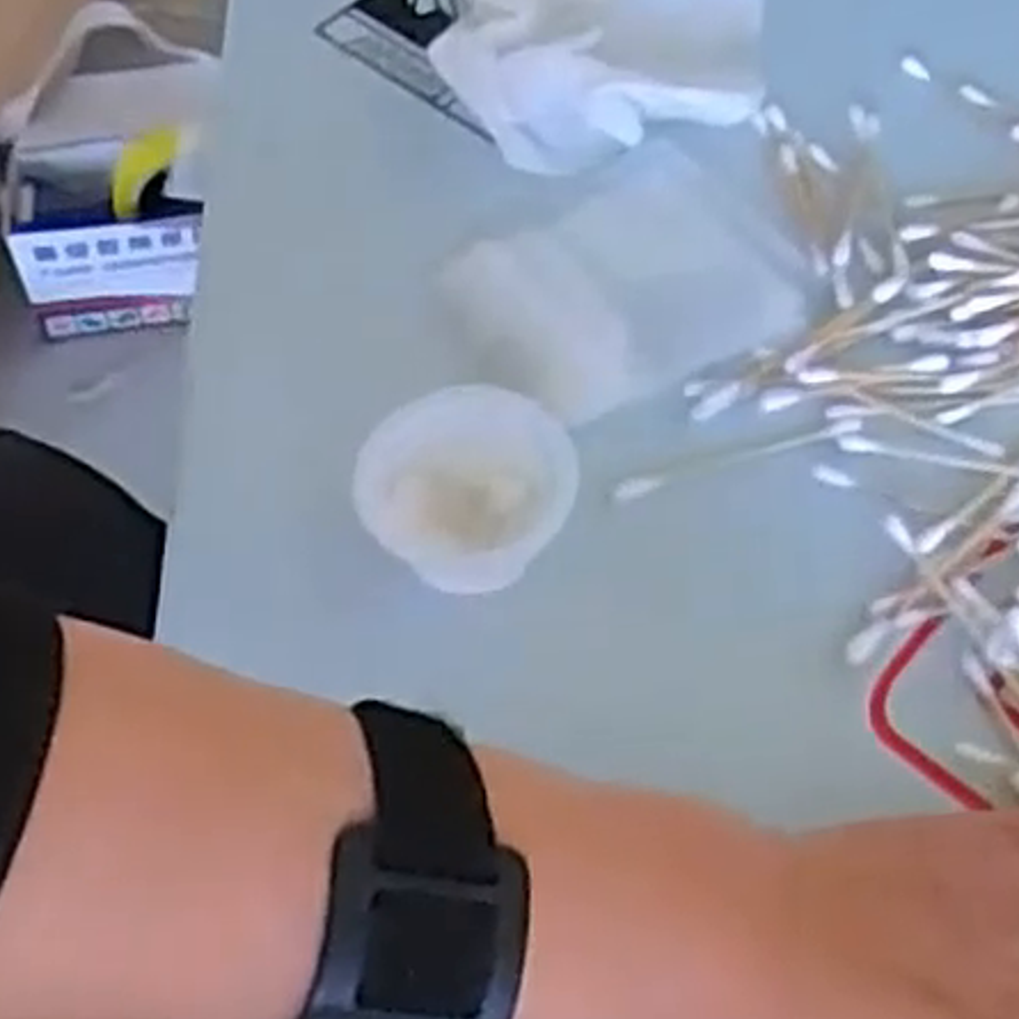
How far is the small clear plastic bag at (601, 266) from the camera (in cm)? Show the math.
Edge pixels: (490, 378), (768, 223)
Physical span ≈ 9.2 cm
Span in pixels = √((768 − 490)² + (378 − 223)²) = 318 px
Focal length ≈ 1620 px
Distance from the camera = focal length × physical span / span in pixels = 1620 × 9.2 / 318 = 46.9 cm
